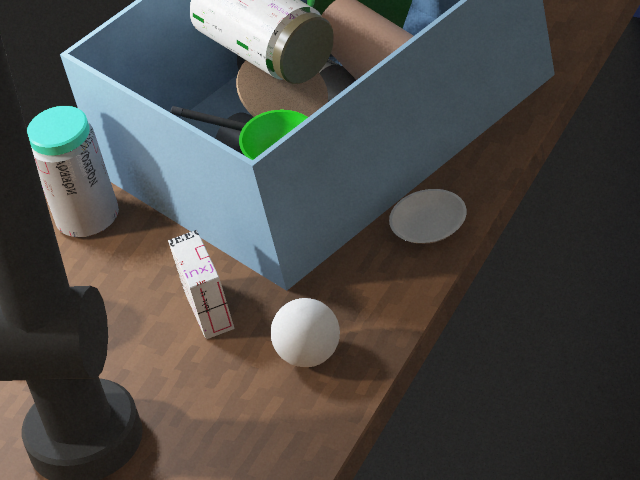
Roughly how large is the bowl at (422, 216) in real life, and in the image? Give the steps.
Actual size: about 7.7 cm
Opposite edges: (390, 223), (465, 208)
Apparent size = sqrt((465 - 390)^2 + (223 - 208)^2) = 76 px
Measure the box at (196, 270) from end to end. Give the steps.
Actual size: about 10.3 cm
Opposite edges: (183, 235), (220, 333)
Apparent size = sqrt((220 - 183)^2 + (333 - 235)^2) = 105 px
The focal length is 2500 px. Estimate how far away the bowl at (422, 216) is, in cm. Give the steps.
Depth = focal length * actual size / apparent size = 2500 * 7.7 / 76 = 253.3 cm
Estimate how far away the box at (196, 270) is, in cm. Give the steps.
Depth = focal length * actual size / apparent size = 2500 * 10.3 / 105 = 245.2 cm
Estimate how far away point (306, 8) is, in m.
2.533
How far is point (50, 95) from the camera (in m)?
4.358
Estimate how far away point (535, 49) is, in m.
2.628
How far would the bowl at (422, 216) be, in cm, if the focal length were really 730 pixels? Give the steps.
Depth = focal length * actual size / apparent size = 730 * 7.7 / 76 = 74.0 cm
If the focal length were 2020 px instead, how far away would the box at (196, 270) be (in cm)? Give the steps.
Depth = focal length * actual size / apparent size = 2020 * 10.3 / 105 = 198.2 cm
